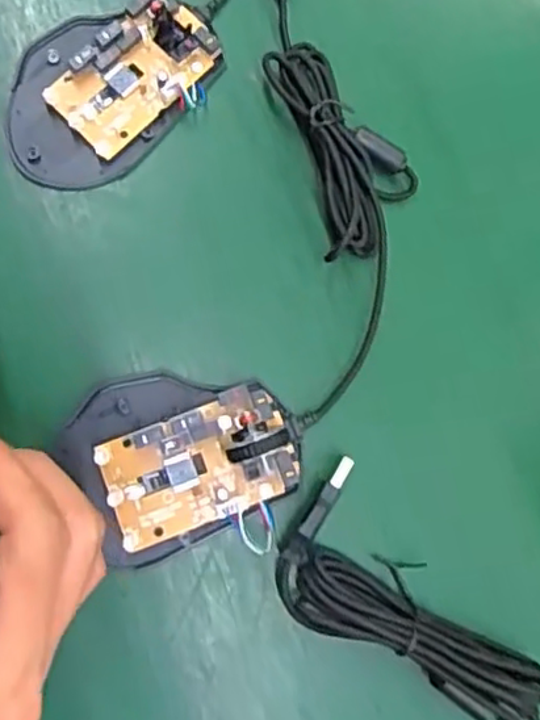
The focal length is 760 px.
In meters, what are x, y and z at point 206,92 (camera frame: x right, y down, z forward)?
(-0.030, -0.126, 0.343)

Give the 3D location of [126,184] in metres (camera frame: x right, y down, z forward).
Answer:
(-0.066, -0.081, 0.338)

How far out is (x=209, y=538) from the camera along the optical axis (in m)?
0.334

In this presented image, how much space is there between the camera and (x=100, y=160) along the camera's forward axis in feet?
1.090

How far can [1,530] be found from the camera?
0.797ft

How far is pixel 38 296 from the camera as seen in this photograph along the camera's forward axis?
1.080 feet

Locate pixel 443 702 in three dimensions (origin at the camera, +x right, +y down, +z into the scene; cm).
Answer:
(6.6, 13.3, 35.1)

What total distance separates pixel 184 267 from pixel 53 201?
0.220 feet

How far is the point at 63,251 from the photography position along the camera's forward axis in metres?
0.333

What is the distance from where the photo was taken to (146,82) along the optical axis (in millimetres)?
332

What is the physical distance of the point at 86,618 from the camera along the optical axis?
319 mm

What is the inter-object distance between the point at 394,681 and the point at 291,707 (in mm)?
44

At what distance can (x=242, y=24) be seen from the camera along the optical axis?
35.0 cm

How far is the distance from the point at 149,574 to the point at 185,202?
160 mm

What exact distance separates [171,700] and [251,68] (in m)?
0.275

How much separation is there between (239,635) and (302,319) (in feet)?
0.433

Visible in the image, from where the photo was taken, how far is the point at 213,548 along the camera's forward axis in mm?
335

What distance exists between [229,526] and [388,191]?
0.164 meters
